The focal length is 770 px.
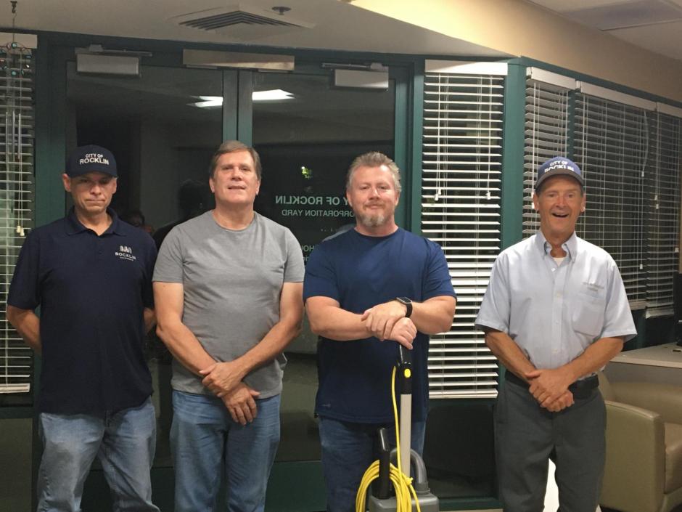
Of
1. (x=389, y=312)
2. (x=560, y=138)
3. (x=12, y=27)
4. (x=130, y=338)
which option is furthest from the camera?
(x=560, y=138)

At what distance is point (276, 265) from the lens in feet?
9.67

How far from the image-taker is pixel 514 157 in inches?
162

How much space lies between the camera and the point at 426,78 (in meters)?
4.07

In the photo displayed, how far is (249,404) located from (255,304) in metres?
0.37

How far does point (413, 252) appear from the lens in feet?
8.75

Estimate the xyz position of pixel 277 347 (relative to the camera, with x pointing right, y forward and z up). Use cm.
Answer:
(-24, 289, -34)

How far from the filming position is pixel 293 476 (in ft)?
13.4

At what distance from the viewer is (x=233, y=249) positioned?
9.55ft

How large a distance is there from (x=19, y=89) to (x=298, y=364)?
1.93m

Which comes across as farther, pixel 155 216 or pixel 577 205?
pixel 155 216

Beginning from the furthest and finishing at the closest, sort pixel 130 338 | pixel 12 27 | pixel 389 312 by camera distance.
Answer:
1. pixel 12 27
2. pixel 130 338
3. pixel 389 312

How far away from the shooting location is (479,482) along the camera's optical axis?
167 inches

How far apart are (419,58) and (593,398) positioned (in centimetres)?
198

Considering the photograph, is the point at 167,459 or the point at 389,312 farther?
the point at 167,459

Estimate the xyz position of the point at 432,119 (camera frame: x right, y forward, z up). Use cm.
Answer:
(48, 408, 72)

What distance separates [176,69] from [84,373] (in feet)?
5.75

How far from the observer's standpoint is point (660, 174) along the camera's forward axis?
5.33 metres

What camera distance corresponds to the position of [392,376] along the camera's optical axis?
256 centimetres

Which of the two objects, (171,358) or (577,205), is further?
(171,358)

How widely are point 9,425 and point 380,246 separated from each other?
7.14ft

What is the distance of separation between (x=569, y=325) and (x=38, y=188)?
2507mm

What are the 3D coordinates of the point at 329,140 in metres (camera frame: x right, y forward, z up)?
(-0.06, 4.14, 0.62)
